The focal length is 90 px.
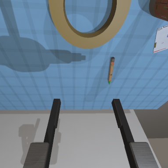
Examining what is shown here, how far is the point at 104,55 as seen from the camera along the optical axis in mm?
213

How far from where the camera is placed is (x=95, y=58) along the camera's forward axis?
8.50 inches

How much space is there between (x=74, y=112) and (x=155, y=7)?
0.521 m

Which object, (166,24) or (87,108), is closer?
(166,24)

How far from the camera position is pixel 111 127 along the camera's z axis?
0.501 m

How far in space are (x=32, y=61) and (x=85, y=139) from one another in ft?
1.382

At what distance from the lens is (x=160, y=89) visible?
31.4 centimetres

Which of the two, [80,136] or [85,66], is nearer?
[85,66]

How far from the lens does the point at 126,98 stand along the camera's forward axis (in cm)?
34.4

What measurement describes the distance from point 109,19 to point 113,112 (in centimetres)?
51.7

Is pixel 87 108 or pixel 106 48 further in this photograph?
pixel 87 108

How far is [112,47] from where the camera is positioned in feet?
0.655

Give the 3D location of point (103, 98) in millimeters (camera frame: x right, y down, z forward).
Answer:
(68, 51, 332)

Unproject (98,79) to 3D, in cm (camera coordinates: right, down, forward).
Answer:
(4.0, -1.2, 26.6)

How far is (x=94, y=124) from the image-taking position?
0.506 m

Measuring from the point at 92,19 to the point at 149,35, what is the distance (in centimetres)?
12.1

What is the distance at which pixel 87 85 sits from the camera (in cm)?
28.0

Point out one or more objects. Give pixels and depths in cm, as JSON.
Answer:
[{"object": "pen", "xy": [111, 69], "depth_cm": 23.1}]
